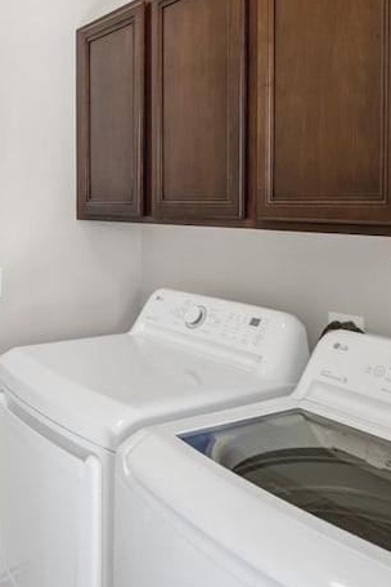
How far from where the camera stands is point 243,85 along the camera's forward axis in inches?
62.3

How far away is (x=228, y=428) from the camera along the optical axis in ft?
4.56

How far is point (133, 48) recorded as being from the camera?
1.97 meters

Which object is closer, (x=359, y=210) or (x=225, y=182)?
(x=359, y=210)

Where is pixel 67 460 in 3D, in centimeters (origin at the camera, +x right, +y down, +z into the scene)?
(-31, 39, 146)

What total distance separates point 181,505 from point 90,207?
1420mm

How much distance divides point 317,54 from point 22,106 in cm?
124

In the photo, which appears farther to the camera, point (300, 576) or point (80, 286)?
point (80, 286)

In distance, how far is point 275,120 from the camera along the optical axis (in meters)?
1.52

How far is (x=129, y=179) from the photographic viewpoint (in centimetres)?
205

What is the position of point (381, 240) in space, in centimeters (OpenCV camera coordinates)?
(50, -15, 175)

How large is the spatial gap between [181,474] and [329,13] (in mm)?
1027

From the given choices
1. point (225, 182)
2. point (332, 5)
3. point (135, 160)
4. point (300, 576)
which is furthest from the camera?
point (135, 160)

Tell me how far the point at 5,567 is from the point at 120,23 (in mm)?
1764

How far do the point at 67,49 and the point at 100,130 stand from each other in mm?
412

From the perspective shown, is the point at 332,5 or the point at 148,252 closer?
the point at 332,5

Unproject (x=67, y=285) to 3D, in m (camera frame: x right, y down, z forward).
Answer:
(-0.52, -0.04, 2.42)

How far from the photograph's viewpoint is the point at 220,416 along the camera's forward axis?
1.44m

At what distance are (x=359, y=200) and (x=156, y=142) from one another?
2.56ft

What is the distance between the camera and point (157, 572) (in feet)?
3.82

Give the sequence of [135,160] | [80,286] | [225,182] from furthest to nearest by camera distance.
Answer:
[80,286], [135,160], [225,182]

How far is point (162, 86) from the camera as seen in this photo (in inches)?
73.4

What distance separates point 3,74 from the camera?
2.14 metres
